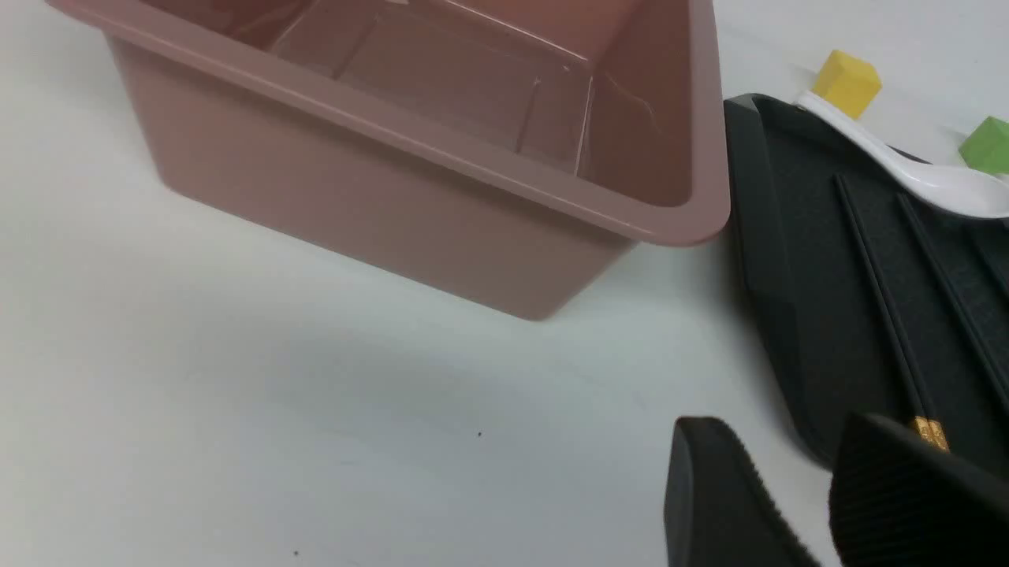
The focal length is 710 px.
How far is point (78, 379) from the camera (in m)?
0.21
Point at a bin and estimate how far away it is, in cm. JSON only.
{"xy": [378, 196], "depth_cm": 23.9}
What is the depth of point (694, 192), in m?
0.24
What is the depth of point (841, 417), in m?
0.31
